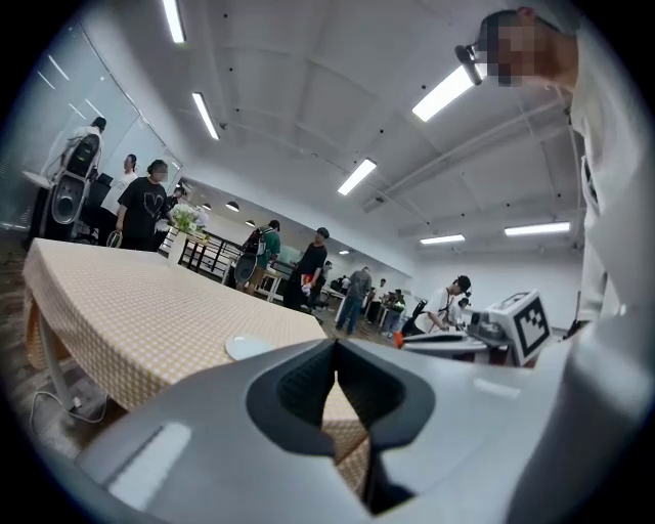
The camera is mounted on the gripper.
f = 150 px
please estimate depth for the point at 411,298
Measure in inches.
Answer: ~191.0 in.
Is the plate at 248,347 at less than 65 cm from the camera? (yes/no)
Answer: Yes.
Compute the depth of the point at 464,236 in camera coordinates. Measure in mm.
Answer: ~2695 mm.
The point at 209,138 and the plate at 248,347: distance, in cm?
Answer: ~548.4 cm.
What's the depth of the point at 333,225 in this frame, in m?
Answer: ~4.193 m.
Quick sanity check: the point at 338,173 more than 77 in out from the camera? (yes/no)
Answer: Yes.
